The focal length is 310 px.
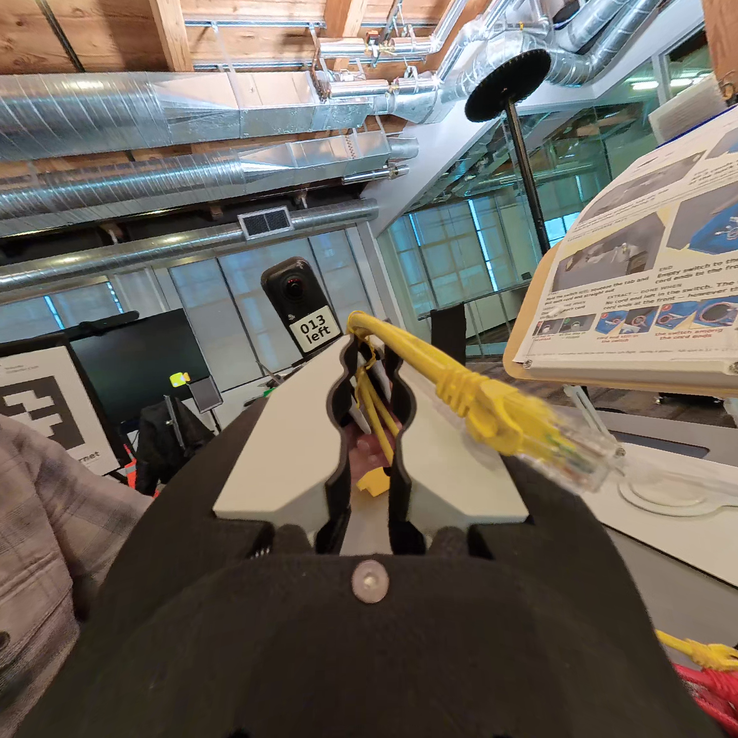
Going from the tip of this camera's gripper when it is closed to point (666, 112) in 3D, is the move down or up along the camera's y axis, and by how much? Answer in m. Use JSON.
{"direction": "up", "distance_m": 0.906}

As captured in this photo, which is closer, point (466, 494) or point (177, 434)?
point (466, 494)

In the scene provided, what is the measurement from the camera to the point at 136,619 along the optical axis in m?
0.05

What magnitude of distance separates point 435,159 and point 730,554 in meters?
4.24

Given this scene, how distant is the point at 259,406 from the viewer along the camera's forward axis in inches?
3.58

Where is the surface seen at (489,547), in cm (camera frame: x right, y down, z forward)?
(2.3, 3.3, 5.8)

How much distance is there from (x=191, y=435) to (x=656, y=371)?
86.81 inches

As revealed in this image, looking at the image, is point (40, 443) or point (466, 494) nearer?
point (466, 494)

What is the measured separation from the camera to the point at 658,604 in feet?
0.84

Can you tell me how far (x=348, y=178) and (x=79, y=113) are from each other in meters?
2.50

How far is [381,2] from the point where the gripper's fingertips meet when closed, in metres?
3.83

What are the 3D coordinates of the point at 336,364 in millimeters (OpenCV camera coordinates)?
(-12, -1, 110)

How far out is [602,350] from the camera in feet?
1.09

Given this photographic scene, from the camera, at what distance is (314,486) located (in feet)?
0.22

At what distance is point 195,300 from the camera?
4.81m

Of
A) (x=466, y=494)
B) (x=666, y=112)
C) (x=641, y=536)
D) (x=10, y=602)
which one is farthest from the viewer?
(x=666, y=112)

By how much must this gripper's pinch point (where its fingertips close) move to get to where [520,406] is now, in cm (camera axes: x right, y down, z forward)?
(3.4, 2.3, -8.1)

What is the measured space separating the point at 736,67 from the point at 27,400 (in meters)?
3.16

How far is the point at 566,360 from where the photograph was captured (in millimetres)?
363

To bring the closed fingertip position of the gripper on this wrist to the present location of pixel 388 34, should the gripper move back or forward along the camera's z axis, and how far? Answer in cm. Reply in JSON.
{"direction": "forward", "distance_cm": 263.1}

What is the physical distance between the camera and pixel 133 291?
4273 millimetres

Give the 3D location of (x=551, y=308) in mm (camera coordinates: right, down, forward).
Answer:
(253, -84, 430)

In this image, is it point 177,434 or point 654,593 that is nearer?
point 654,593

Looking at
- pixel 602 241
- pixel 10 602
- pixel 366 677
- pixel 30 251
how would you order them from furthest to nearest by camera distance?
pixel 30 251, pixel 602 241, pixel 10 602, pixel 366 677

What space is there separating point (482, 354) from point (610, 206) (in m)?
4.37

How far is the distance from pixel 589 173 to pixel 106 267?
22.833ft

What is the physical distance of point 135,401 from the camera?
328.7 centimetres
